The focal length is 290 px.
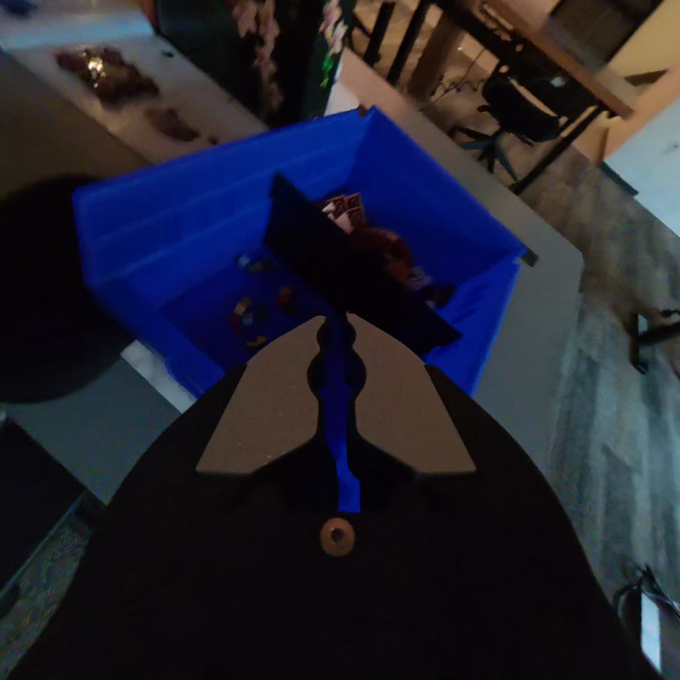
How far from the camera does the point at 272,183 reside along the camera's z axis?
23.1 cm

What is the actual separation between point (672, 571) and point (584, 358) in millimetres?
966

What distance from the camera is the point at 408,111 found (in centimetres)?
57.1

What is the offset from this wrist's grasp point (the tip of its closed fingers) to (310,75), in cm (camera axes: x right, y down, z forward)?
(-3.1, -28.1, 17.1)

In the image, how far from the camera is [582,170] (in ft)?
10.192

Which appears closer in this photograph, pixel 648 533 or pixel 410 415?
pixel 410 415

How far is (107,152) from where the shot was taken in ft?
0.902

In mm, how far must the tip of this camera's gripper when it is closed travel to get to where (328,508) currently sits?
128

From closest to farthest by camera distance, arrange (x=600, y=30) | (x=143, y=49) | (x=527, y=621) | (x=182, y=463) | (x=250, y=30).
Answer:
(x=527, y=621)
(x=182, y=463)
(x=250, y=30)
(x=143, y=49)
(x=600, y=30)

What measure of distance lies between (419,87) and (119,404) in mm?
3026

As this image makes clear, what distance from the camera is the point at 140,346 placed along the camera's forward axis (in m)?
0.207

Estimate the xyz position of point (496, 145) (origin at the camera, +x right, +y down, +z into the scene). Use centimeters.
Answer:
(105.9, -132.0, 193.2)

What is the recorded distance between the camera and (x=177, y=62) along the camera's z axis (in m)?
0.371

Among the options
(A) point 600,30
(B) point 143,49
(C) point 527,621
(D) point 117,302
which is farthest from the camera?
(A) point 600,30

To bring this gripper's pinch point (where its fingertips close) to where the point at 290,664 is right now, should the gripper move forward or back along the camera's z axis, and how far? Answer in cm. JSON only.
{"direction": "back", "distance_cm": 10.6}

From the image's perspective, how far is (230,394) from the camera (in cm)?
8.3

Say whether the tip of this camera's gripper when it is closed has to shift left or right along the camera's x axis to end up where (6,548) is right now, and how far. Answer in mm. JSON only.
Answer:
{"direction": "left", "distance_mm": 197}

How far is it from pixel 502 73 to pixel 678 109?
2.886 meters

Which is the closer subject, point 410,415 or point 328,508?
point 410,415

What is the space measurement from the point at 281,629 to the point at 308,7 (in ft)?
1.401

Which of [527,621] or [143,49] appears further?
[143,49]

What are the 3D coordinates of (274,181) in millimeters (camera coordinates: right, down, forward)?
(-53, -128, 230)

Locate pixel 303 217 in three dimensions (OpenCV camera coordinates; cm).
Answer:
(-3.0, -10.1, 23.7)

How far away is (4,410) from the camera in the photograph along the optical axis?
0.172 m

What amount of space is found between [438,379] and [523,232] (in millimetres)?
575

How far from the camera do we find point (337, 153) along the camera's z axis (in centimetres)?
28.5

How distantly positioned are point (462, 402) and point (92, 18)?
57.1 cm
